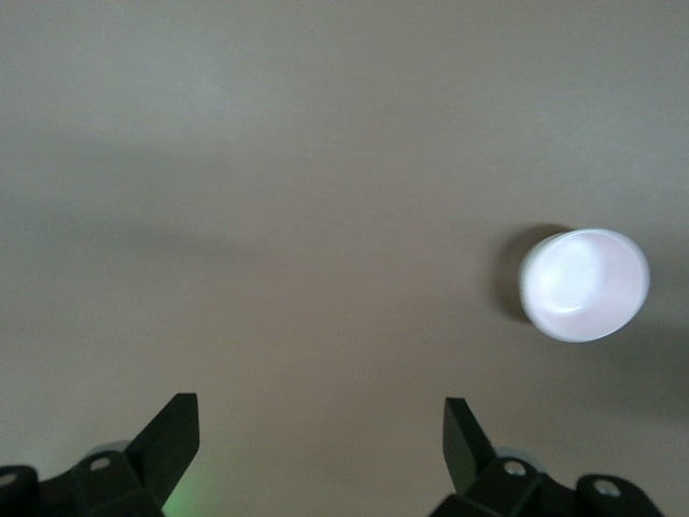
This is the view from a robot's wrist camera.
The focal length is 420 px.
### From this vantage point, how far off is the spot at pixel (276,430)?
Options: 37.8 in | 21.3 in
21.3 in

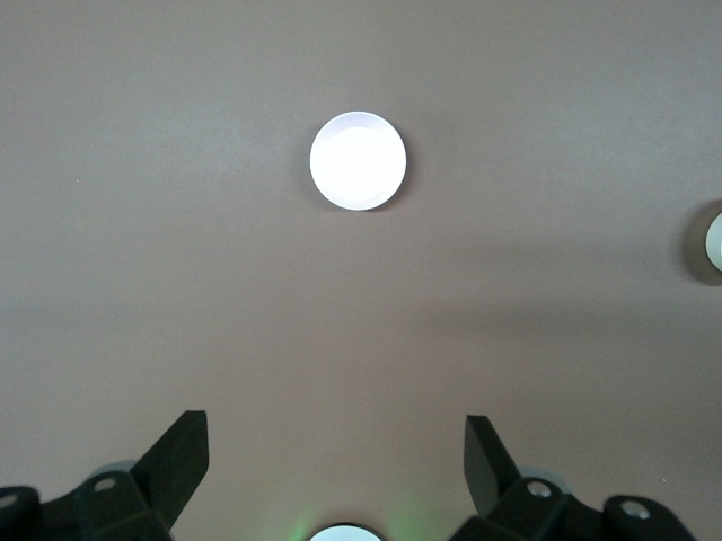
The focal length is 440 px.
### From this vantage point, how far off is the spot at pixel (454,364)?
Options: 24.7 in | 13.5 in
24.7 in

